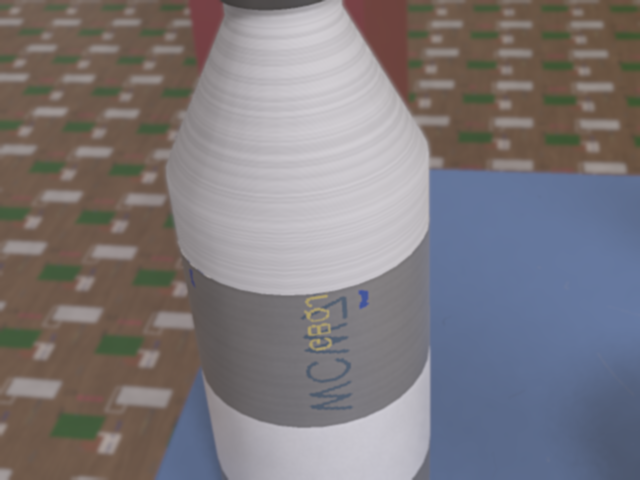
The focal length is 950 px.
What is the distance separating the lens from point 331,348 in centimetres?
22.5

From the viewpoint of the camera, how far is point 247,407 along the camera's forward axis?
242 mm

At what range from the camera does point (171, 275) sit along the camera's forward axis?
1753 mm

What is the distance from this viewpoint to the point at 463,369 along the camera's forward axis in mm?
349

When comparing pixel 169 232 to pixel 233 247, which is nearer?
pixel 233 247

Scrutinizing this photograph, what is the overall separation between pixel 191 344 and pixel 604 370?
4.239ft

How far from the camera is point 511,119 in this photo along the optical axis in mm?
2151

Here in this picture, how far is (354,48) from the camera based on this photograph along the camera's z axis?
8.20 inches

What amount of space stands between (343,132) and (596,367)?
18.3 centimetres

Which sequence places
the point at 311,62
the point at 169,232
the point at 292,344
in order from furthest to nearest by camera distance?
the point at 169,232 > the point at 292,344 > the point at 311,62

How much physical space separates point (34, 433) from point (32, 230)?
1.890ft

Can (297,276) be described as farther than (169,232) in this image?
No

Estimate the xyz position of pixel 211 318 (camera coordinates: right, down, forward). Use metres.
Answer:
(-0.026, 0.019, 0.232)

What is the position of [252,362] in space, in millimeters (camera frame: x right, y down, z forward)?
(-16, 30, 231)

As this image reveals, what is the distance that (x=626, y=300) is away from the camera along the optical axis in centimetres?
37.5

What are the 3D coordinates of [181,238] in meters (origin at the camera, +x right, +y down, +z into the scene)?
(-0.033, 0.000, 0.228)

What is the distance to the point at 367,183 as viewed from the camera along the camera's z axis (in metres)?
0.208

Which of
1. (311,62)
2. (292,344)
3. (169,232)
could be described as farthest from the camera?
(169,232)

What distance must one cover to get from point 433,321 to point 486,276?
3.6cm

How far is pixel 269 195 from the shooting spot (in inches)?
8.06

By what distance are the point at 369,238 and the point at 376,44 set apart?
123.1 cm

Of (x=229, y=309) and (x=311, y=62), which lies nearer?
(x=311, y=62)

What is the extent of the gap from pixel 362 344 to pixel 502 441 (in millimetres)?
113
